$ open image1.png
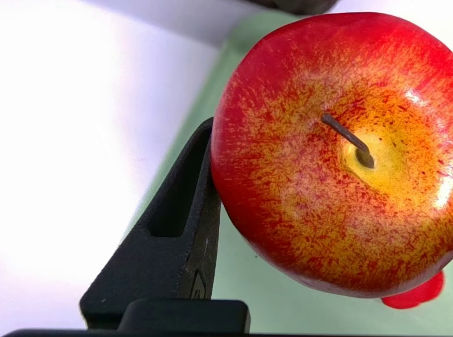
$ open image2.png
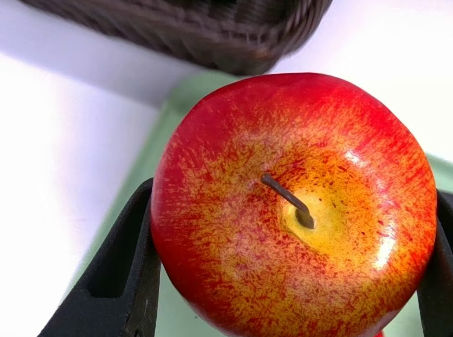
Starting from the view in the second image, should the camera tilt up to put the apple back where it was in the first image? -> no
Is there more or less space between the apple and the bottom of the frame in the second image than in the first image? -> less
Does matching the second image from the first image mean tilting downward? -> no
